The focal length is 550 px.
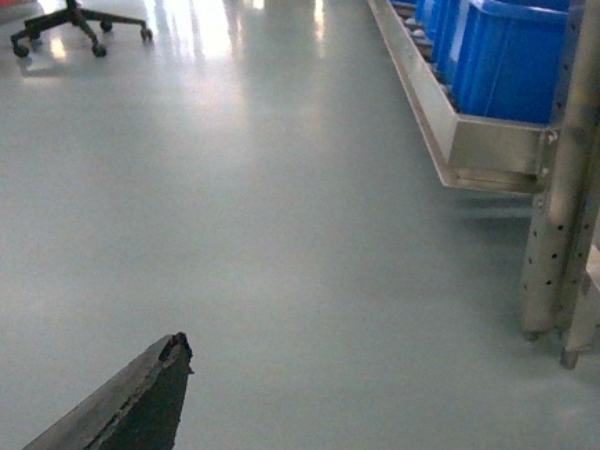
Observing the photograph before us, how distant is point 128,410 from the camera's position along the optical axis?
8.4cm

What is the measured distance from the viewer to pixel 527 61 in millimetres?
745

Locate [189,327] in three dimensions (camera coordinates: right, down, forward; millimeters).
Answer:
(-190, 179, 981)

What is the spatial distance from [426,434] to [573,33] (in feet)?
1.846

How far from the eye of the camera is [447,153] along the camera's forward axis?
2.566 feet

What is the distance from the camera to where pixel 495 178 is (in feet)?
2.655

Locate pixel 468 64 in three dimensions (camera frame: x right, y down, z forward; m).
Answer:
(0.249, -0.239, 0.792)

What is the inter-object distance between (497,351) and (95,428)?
0.893 meters

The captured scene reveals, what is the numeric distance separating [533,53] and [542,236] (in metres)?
0.262

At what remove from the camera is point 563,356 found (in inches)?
32.83

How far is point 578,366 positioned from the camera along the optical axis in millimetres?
836

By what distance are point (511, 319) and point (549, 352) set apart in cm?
9.4

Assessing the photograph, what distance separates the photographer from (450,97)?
864 millimetres

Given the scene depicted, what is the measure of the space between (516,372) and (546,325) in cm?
10.3

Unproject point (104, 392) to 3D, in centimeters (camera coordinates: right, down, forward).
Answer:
(-3.0, 2.6, 8.7)

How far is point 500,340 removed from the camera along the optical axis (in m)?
0.902

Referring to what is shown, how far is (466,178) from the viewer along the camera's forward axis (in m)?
0.818
